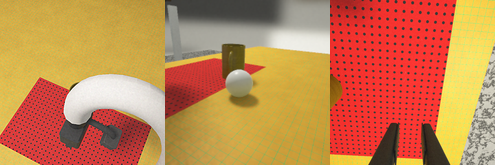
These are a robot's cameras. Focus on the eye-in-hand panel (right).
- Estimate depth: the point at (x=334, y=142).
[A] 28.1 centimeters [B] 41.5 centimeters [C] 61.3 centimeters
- B
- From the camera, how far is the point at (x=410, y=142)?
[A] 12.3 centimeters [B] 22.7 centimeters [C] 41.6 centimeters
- C
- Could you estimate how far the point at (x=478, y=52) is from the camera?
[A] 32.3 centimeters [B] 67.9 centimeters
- A
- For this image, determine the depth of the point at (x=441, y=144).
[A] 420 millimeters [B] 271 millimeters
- A
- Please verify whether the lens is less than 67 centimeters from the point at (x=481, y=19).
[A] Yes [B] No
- A
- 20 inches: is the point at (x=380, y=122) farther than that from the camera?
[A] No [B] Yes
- A
